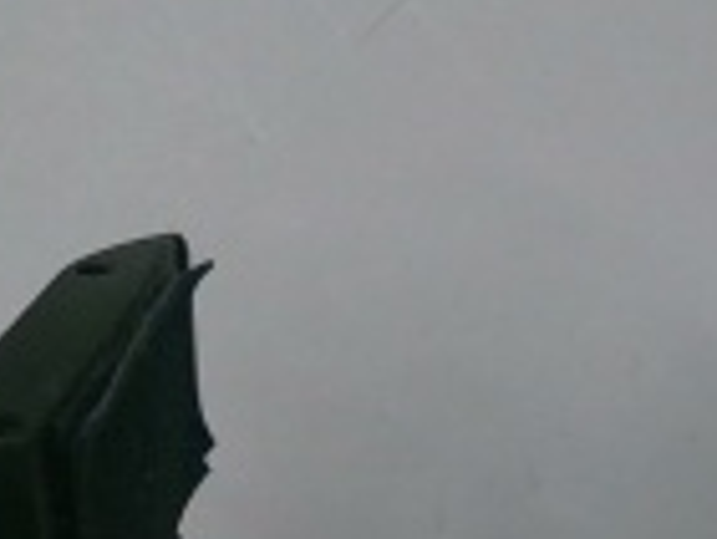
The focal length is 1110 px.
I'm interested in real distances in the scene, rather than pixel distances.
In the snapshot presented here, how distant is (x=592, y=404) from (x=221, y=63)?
0.319 feet

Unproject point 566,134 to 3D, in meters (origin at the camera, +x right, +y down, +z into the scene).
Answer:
(0.034, -0.022, 0.179)

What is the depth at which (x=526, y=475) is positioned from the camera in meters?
0.141

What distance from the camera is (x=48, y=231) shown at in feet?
0.597

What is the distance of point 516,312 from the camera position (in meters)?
0.158

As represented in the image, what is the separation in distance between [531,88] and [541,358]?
0.183ft

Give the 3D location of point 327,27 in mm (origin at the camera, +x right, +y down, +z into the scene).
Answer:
(-5, -45, 205)

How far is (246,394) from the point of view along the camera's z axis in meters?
0.156

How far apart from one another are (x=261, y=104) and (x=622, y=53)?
0.063m

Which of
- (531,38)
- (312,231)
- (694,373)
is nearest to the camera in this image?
(694,373)

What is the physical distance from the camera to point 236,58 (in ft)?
0.667

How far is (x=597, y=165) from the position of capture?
0.174 m

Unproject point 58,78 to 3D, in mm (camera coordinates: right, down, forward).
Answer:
(-55, -35, 207)

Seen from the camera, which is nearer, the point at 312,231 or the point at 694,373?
the point at 694,373

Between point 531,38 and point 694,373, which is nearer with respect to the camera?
point 694,373

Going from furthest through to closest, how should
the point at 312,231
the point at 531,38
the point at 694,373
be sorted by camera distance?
the point at 531,38 → the point at 312,231 → the point at 694,373

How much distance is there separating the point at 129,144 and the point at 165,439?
10.9 centimetres

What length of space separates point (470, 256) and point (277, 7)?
0.074 m

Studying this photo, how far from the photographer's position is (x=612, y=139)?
0.177m

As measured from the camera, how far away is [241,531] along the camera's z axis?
0.142 meters

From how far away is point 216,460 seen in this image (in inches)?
5.88

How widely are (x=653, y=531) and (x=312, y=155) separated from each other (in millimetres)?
84

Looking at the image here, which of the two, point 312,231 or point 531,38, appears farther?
point 531,38
